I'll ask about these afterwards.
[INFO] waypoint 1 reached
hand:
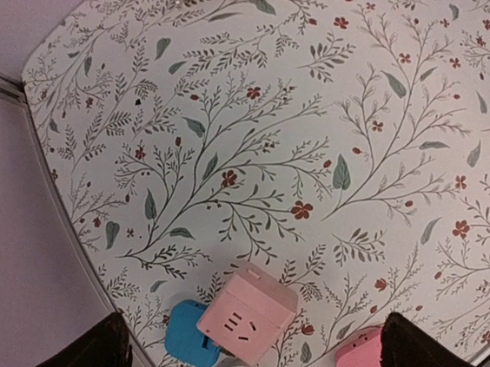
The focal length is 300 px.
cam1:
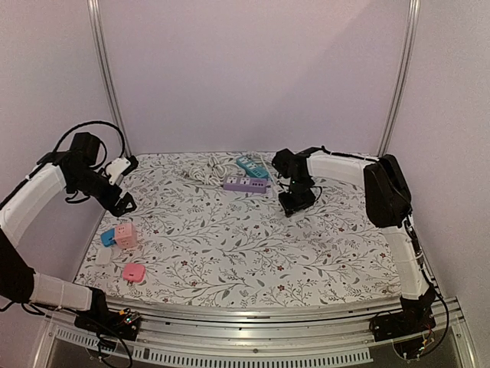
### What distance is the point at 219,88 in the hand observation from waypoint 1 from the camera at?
30.0cm.

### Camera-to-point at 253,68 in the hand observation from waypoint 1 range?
29.4cm.

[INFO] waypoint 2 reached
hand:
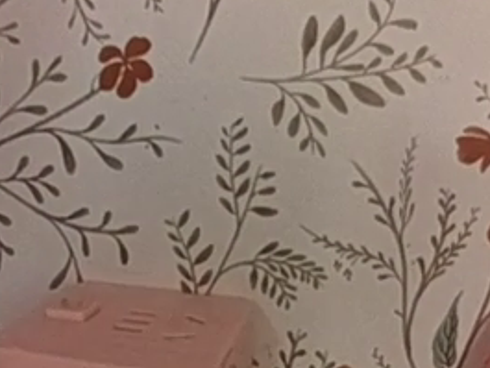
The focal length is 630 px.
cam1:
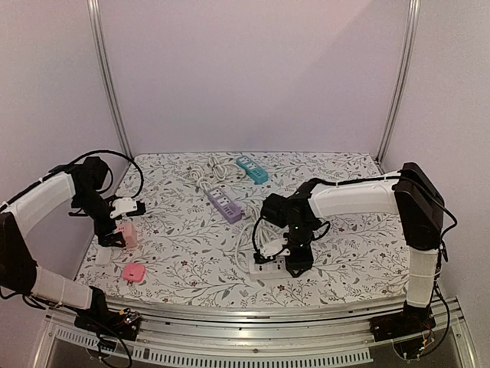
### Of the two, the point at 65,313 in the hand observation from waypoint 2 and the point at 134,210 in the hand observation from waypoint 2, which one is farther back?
The point at 134,210 in the hand observation from waypoint 2.

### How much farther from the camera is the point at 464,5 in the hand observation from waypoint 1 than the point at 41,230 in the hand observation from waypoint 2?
5.2cm.

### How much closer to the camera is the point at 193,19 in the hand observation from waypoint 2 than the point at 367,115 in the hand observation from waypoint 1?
8.5cm.

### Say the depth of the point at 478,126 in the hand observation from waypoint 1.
23.8cm.

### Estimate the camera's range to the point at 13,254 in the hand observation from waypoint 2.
20.1cm.

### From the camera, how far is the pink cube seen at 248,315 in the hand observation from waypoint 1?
21.0cm.

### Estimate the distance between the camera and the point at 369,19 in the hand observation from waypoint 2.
17.0cm.

